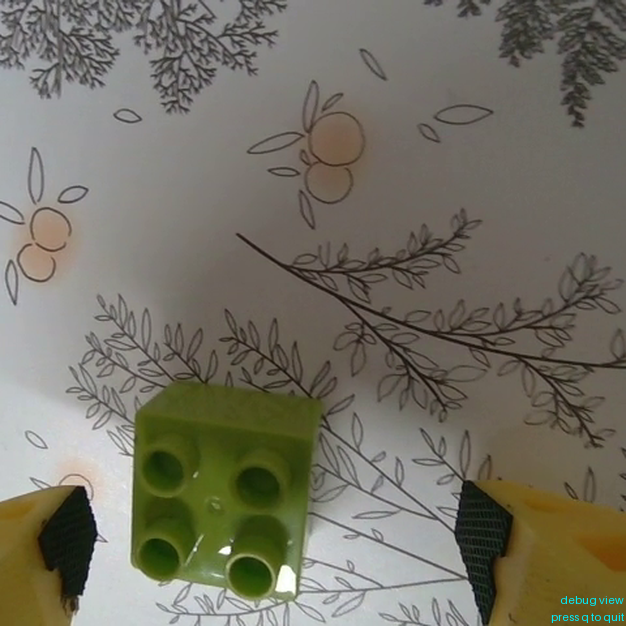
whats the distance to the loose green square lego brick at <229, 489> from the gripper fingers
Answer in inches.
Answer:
0.5 in
